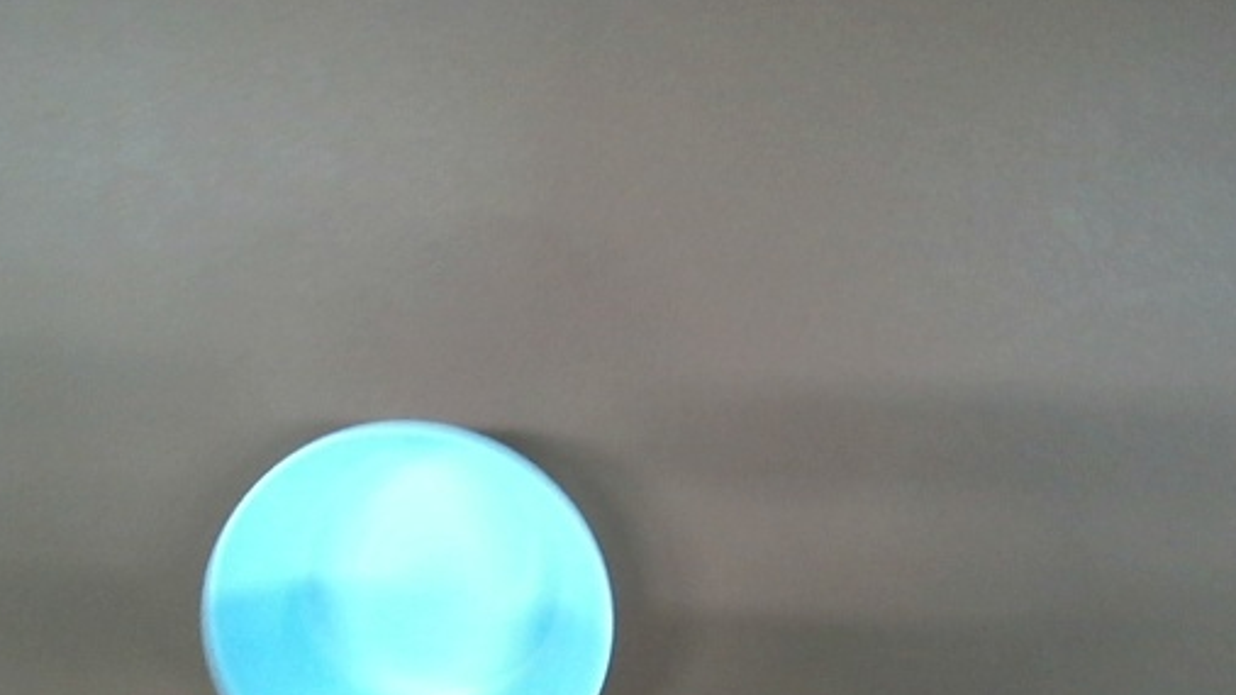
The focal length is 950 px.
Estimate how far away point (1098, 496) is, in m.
0.311
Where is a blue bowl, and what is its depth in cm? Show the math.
Location: (408, 598)
Edge pixels: (203, 619), (610, 619)
Apparent span = 610 - 203 = 407 px
Real span ≈ 12.1 cm
Distance from the camera = focal length · real span / apparent span = 950 · 12.1 / 407 = 28.2 cm
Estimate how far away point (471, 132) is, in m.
0.294
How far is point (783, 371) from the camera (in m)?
0.306
